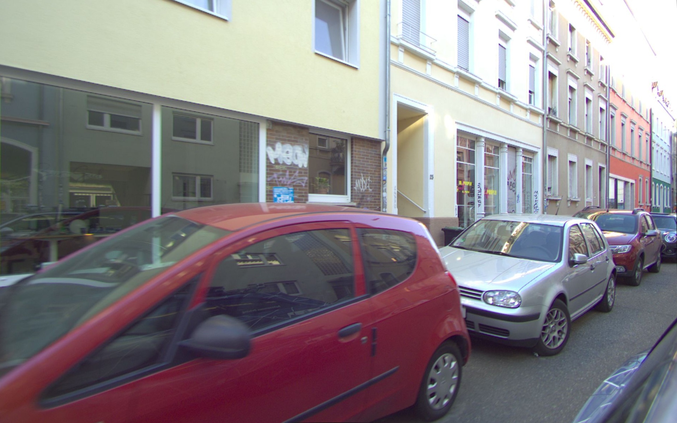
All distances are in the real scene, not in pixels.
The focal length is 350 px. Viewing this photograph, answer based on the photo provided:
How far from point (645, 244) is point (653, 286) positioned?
81cm

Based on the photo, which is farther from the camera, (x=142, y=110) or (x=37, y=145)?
(x=37, y=145)

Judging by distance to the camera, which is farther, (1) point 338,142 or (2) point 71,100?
(1) point 338,142

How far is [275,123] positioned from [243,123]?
953 mm

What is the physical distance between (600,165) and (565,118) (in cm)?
604

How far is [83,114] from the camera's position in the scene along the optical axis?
6.88m

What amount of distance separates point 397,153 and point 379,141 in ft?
2.13

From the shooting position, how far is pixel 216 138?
930 centimetres

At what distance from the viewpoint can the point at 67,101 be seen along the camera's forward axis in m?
6.02

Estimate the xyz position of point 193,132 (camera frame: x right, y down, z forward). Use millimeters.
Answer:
(-3356, -1741, 8374)

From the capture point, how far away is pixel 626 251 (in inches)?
279

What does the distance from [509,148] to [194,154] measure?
413 inches

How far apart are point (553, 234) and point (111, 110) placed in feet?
25.8

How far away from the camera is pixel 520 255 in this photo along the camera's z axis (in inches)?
168

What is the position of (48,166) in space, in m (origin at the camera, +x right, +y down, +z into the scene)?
(-6.92, -0.95, 8.47)

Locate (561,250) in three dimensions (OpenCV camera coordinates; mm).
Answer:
(2775, 498, 4259)

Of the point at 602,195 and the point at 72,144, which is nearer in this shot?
the point at 72,144

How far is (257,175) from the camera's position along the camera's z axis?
6.09 meters

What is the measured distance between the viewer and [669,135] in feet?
113

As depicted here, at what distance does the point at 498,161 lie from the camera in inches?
483

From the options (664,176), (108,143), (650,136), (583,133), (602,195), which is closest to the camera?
(108,143)

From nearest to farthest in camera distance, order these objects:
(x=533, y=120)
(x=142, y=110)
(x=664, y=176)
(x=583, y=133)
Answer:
(x=142, y=110), (x=533, y=120), (x=583, y=133), (x=664, y=176)

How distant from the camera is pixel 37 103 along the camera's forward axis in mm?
6100
